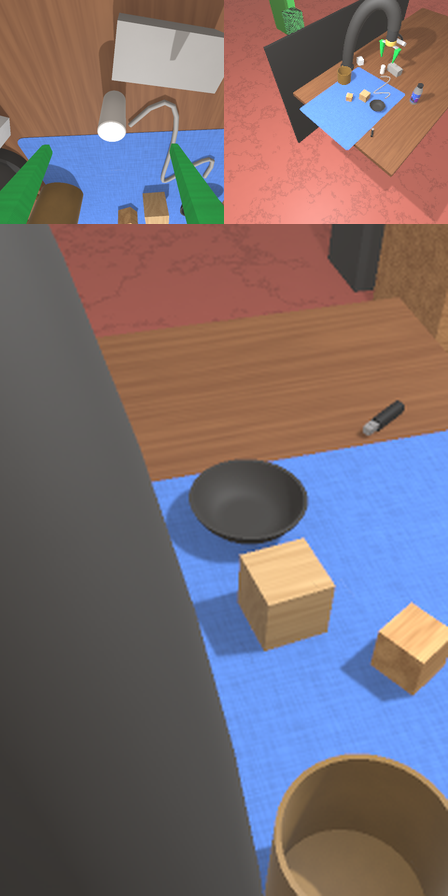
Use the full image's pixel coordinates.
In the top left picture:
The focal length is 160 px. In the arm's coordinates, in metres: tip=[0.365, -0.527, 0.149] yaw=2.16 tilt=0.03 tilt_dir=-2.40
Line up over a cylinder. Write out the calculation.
Cylinder: pixel (112, 117)
Going straight down, the gripper lands at: (116, 84)
Offset right in the image ≈ -0.001 m
Offset up in the image ≈ -0.007 m
Image right, in the arm's axes = (cos(yaw), sin(yaw)) = (cos(2.16), sin(2.16)) = (-0.556, 0.831)
Image up, in the arm's axes = (-sin(yaw), cos(yaw)) = (-0.831, -0.556)
Move = offset right × image right + offset up × image up = -0.001 × (-0.556, 0.831) + (-0.007) × (-0.831, -0.556) = (0.006, 0.003) m
Target = tip + move = (0.365, -0.527) + (0.006, 0.003) = (0.371, -0.524) m
Length of the move = √(0.006² + 0.003²) = 0.007 m
Lined up before the move (within 0.02 m)? 0.007 < 0.02, so yes
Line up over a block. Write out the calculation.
Block: pixel (171, 54)
Going straight down, the gripper lands at: (116, 84)
Offset right in the image ≈ 0.046 m
Offset up in the image ≈ 0.049 m
Image right, in the arm's axes = (cos(yaw), sin(yaw)) = (cos(2.16), sin(2.16)) = (-0.556, 0.831)
Image up, in the arm's axes = (-sin(yaw), cos(yaw)) = (-0.831, -0.556)
Move = offset right × image right + offset up × image up = 0.046 × (-0.556, 0.831) + 0.049 × (-0.831, -0.556) = (-0.066, 0.011) m
Target = tip + move = (0.365, -0.527) + (-0.066, 0.011) = (0.299, -0.516) m
Length of the move = √((-0.066)² + 0.011²) = 0.067 m
Lined up before the move (within 0.02 m)? 0.067 ≥ 0.02, so no
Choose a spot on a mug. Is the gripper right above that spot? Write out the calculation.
Mug: pixel (55, 215)
Going straight down, the gripper lands at: (116, 84)
Offset right in the image ≈ -0.110 m
Offset up in the image ≈ -0.211 m
Image right, in the arm's axes = (cos(yaw), sin(yaw)) = (cos(2.16), sin(2.16)) = (-0.556, 0.831)
Image up, in the arm's axes = (-sin(yaw), cos(yaw)) = (-0.831, -0.556)
Move = offset right × image right + offset up × image up = -0.110 × (-0.556, 0.831) + (-0.211) × (-0.831, -0.556) = (0.237, 0.026) m
Target = tip + move = (0.365, -0.527) + (0.237, 0.026) = (0.602, -0.501) m
Length of the move = √(0.237² + 0.026²) = 0.238 m
Lined up (within 0.02 m)? 0.238 ≥ 0.02, so no
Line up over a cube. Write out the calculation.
Cube: pixel (127, 219)
Going straight down, the gripper lands at: (116, 84)
Offset right in the image ≈ 0.014 m
Offset up in the image ≈ -0.325 m
Image right, in the arm's axes = (cos(yaw), sin(yaw)) = (cos(2.16), sin(2.16)) = (-0.556, 0.831)
Image up, in the arm's axes = (-sin(yaw), cos(yaw)) = (-0.831, -0.556)
Move = offset right × image right + offset up × image up = 0.014 × (-0.556, 0.831) + (-0.325) × (-0.831, -0.556) = (0.262, 0.192) m
Target = tip + move = (0.365, -0.527) + (0.262, 0.192) = (0.627, -0.335) m
Length of the move = √(0.262² + 0.192²) = 0.325 m
Lined up before the move (within 0.02 m)? 0.325 ≥ 0.02, so no
